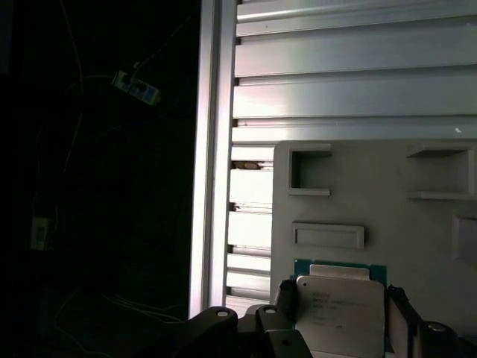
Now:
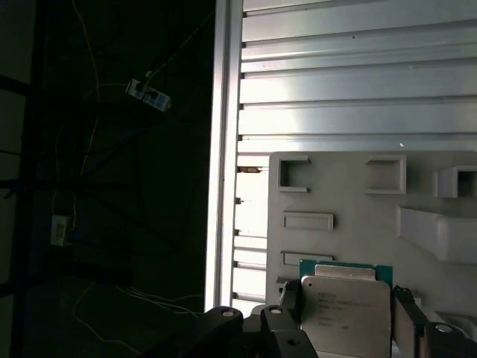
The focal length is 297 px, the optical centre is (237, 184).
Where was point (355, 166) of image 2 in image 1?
[393, 160]
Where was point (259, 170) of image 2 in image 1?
[260, 166]
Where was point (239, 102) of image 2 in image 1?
[234, 76]
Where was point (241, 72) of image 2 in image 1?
[237, 36]
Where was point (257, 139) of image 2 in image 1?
[258, 124]
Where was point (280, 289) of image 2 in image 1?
hidden
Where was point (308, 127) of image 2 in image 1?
[328, 108]
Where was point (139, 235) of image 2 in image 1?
[125, 239]
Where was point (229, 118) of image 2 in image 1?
[221, 97]
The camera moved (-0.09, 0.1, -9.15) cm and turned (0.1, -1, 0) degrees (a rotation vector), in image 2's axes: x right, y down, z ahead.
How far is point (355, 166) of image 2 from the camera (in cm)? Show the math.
Same point in image 1: (393, 160)
Lens distortion: small
With the camera's turn undone = (393, 160) rotated by (-0.1, 1, 0) degrees = (400, 160)
Shift in x = 400 - 355 = 45 px
Pixels from centre = 400 - 237 = 163 px
Depth = (focal length * move right - pixels from centre * move ahead) / shift = (297 * (-0.09) - 163 * (-9.15)) / 45 = (-26.73 - (-1491.45)) / 45 = 1464.72 / 45 = 32.5 cm
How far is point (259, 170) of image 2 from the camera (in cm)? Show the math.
Same point in image 1: (260, 166)
Lens distortion: small
With the camera's turn undone = (260, 166) rotated by (-0.1, 1, 0) degrees = (265, 166)
Shift in x = 265 - 259 = 6 px, too small to triangulate
Depth: about 36.3 cm
